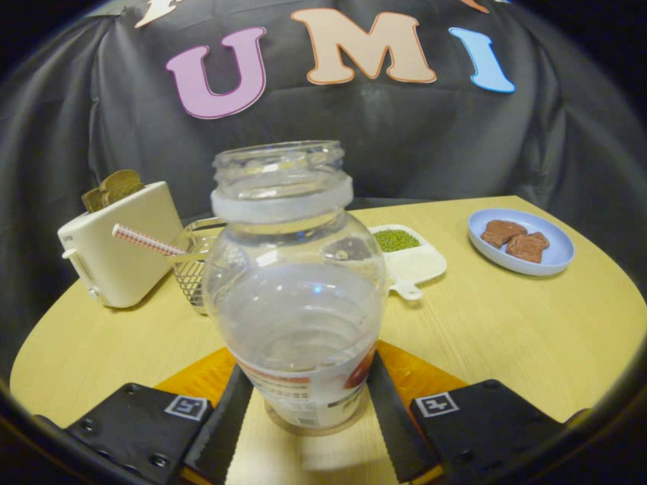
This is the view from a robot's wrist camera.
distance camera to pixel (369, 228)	15.5 inches
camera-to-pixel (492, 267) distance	11.2 inches
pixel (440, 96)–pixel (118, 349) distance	32.9 inches
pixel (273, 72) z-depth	17.9 inches
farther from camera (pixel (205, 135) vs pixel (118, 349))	pixel (205, 135)
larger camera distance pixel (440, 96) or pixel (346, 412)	pixel (440, 96)
